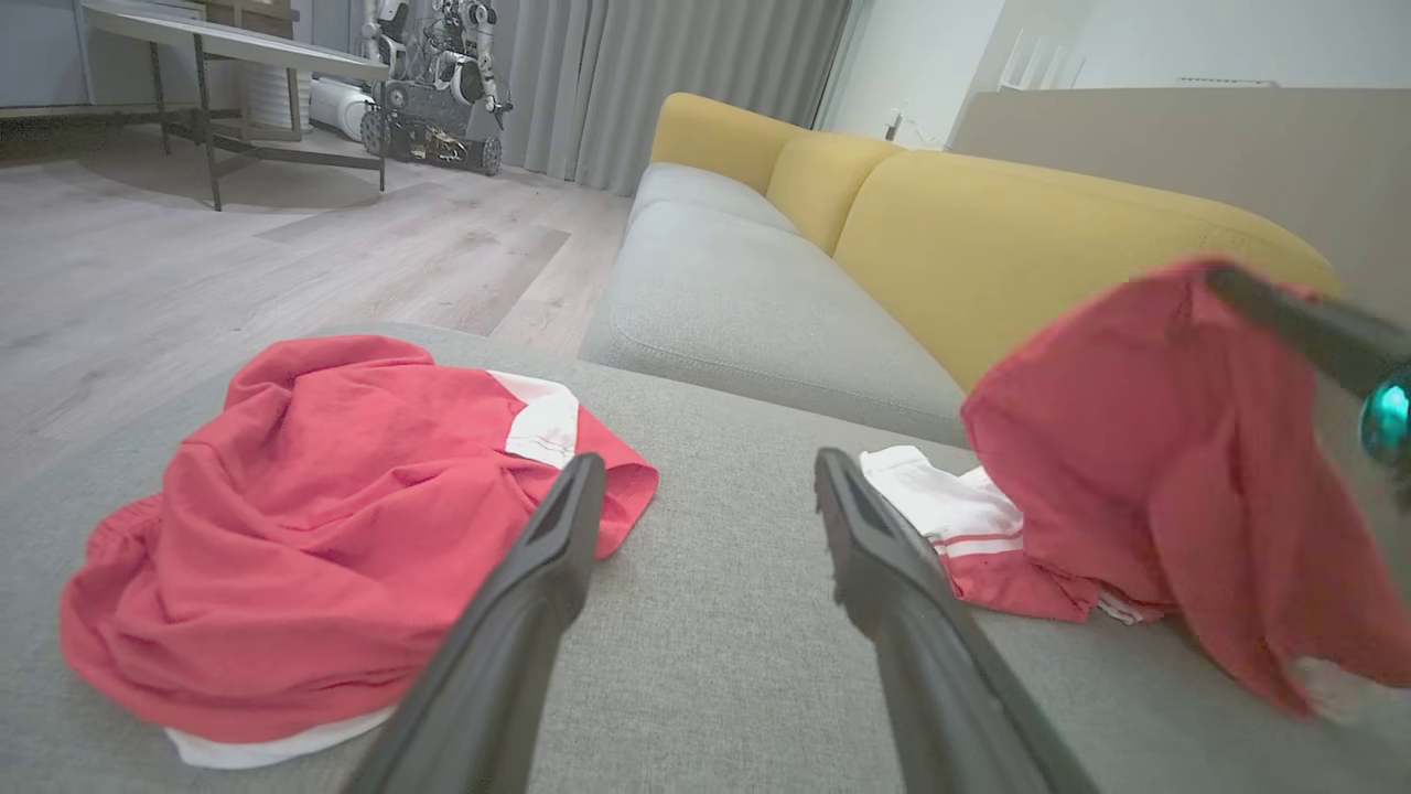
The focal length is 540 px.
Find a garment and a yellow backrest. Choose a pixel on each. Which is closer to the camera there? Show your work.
Garment: pixel (271, 588), depth ~ 17.1 cm
Yellow backrest: pixel (987, 240), depth ~ 90.6 cm
Comparison: 17.1 < 90.6
Closer to the camera: garment
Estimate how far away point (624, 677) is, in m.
0.22
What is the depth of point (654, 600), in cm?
25.6
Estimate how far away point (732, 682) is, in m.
0.23
